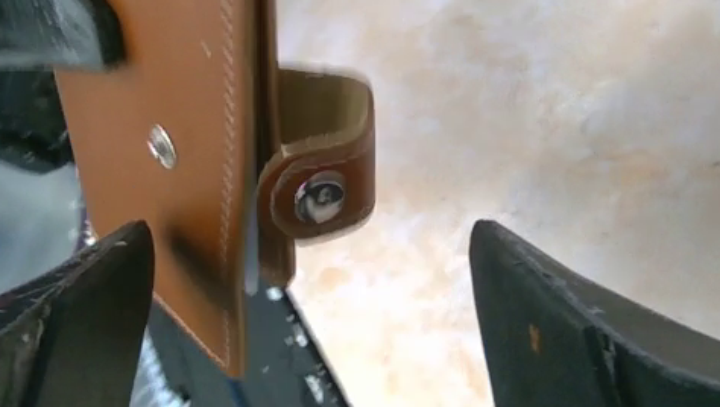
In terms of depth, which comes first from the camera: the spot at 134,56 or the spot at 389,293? the spot at 134,56
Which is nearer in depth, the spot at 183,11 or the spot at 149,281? the spot at 183,11
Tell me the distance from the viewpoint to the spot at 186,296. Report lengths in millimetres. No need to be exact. 152 millimeters
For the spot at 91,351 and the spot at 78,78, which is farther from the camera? the spot at 78,78
